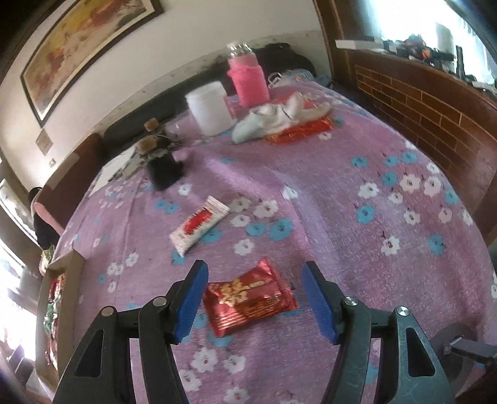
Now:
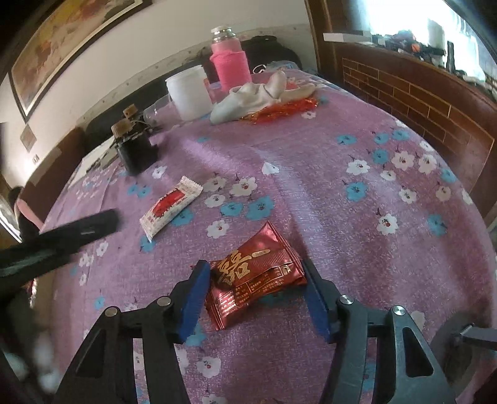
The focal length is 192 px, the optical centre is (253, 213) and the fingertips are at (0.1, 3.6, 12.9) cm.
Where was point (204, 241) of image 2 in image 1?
[232, 258]
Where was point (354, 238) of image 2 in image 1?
[360, 258]
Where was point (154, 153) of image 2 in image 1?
[178, 169]
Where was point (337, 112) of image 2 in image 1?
[351, 133]
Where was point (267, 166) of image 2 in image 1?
[287, 190]
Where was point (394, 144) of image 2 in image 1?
[403, 167]
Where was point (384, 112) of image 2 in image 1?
[395, 133]
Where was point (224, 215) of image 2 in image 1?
[249, 235]
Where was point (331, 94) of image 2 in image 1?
[345, 114]
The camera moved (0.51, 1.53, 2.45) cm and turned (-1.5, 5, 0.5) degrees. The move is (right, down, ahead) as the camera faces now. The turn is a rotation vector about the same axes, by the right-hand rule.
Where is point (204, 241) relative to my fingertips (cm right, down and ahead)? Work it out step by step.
In image 1: (232, 258)
Lens distortion: small
Without the rotation = (232, 258) rotated by (1.5, -5, -0.5) degrees = (215, 254)
Shift in y = 254 - 241 = 13 px
Pixels from centre = 254 - 213 = 41 px
Depth = (focal length · move down - pixels from centre · move ahead) / shift = (192 · 1.53 - 41 · 2.45) / 13 = (293.76 - 100.45) / 13 = 193.31 / 13 = 14.9 cm
Right of the camera ≈ -3.9 cm
Down from the camera ≈ 2.3 cm
Offset = (right, down, depth) - fingertips = (-3.9, 2.3, 14.9) - (0.1, 3.6, 12.9) = (-4.0, -1.3, 2.0) cm
If I closed now, would that point be between the fingertips? no
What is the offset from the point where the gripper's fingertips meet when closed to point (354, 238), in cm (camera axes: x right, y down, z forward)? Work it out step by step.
In image 1: (360, 258)
Lens distortion: too large to triangulate
Depth by eye ≈ 12.7 cm
Right of the camera ≈ 7.4 cm
Down from the camera ≈ 1.9 cm
Offset = (right, down, depth) - fingertips = (7.4, 1.9, 12.7) - (0.1, 3.6, 12.9) = (7.3, -1.7, -0.2) cm
If I closed now, would that point be between the fingertips? no
